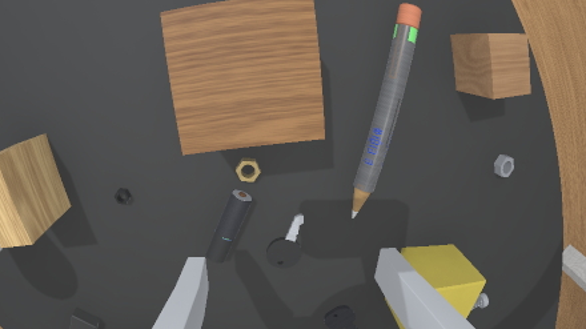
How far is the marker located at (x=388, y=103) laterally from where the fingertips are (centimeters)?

right: 5.7 cm

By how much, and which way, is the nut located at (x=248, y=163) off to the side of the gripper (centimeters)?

left: 2.4 cm

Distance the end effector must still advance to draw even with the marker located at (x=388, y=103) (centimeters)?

4.1 cm

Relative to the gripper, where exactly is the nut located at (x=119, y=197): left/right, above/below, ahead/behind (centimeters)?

left: 11.1 cm, then up: 1.8 cm, then forward: 5.3 cm

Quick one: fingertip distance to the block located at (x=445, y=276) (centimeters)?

11.8 cm

